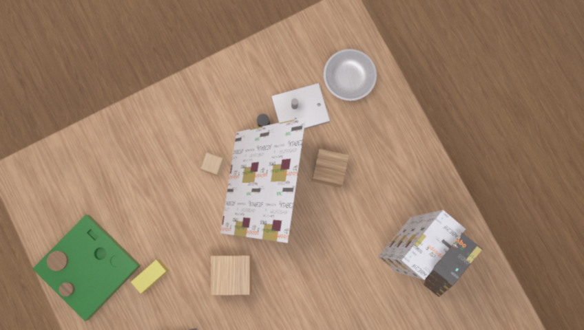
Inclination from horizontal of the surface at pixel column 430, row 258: 0 degrees
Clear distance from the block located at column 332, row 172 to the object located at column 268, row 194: 22 mm
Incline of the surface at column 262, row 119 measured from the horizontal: 0 degrees
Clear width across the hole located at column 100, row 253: 18 mm
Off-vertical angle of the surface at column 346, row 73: 90 degrees
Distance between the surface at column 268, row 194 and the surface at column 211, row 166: 140 mm
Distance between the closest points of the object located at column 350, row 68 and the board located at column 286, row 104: 11 mm
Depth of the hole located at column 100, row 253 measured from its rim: 13 mm
